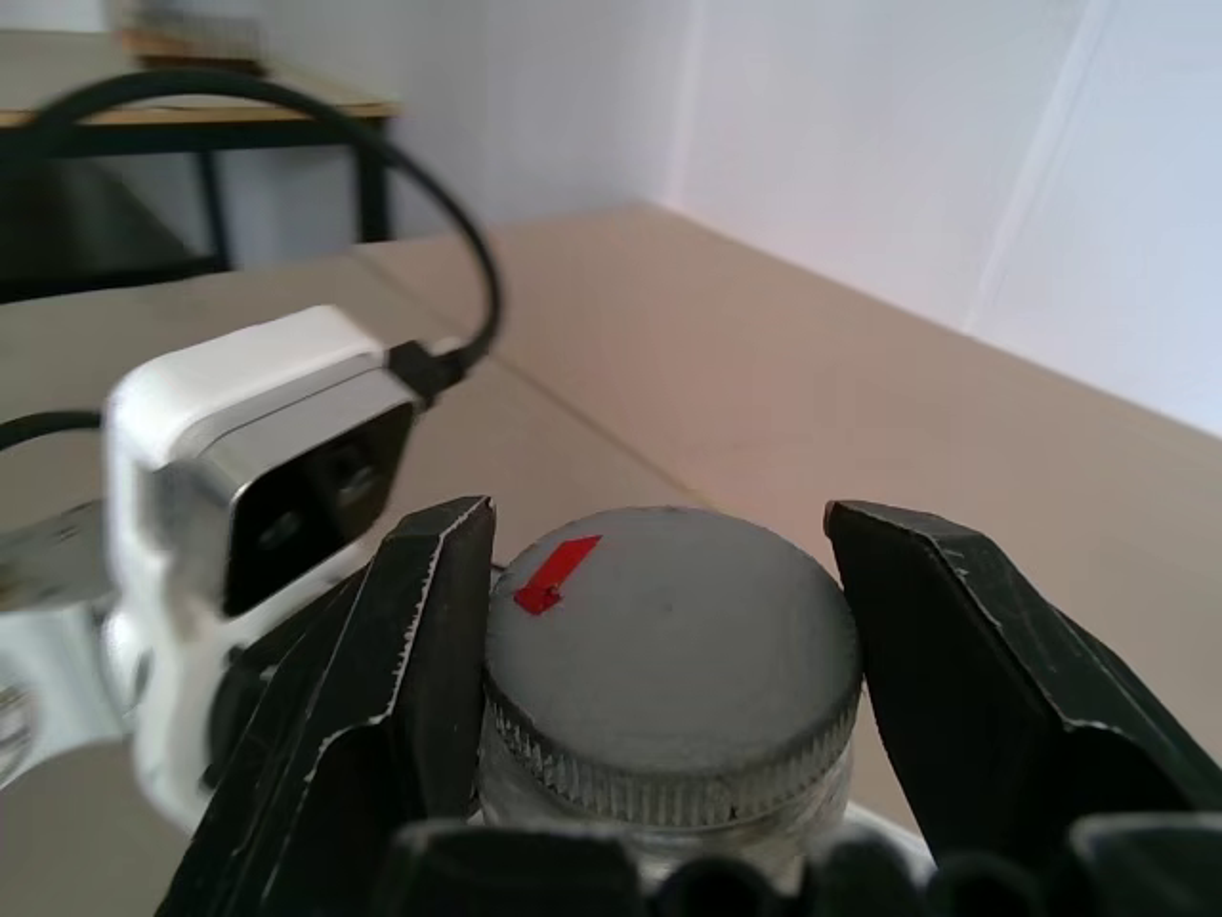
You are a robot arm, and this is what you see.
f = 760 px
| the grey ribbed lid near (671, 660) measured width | 4.2 centimetres. |
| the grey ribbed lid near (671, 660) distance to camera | 8.5 centimetres. |
